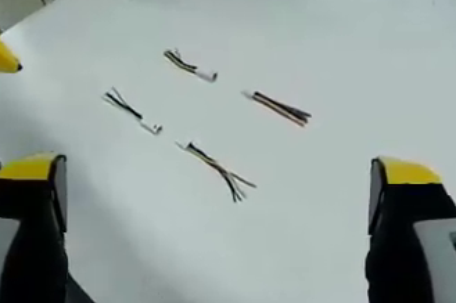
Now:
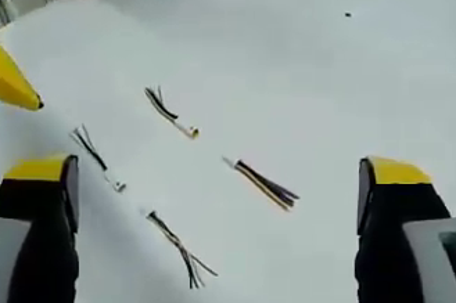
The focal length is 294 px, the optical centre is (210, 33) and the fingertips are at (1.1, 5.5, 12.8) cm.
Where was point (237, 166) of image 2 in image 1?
[254, 96]
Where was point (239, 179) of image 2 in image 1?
[257, 106]
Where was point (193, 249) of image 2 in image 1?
[231, 168]
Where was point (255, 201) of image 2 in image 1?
[274, 121]
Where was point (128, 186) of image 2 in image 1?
[163, 127]
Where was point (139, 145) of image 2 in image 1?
[167, 94]
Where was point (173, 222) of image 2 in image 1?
[208, 148]
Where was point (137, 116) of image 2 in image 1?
[161, 73]
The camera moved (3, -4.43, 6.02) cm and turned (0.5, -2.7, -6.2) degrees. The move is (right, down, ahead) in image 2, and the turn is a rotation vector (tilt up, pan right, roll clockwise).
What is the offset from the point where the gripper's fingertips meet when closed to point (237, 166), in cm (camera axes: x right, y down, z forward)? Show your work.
In image 1: (254, 96)
Lens distortion: too large to triangulate
Depth ~ 25.0 cm
Right of the camera ~ 2.5 cm
Down from the camera ~ 12.3 cm
From the fingertips = (right, down, depth) - fingertips = (2.5, 12.3, 25.0) - (1.1, 5.5, 12.8) = (1.4, 6.8, 12.2) cm
Would the fingertips close on that exact spot? no
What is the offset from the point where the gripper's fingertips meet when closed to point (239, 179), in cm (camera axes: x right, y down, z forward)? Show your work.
In image 1: (257, 106)
Lens distortion: too large to triangulate
Depth ~ 23.9 cm
Right of the camera ~ 2.5 cm
Down from the camera ~ 13.1 cm
From the fingertips = (right, down, depth) - fingertips = (2.5, 13.1, 23.9) - (1.1, 5.5, 12.8) = (1.4, 7.6, 11.1) cm
Would the fingertips close on that exact spot? no
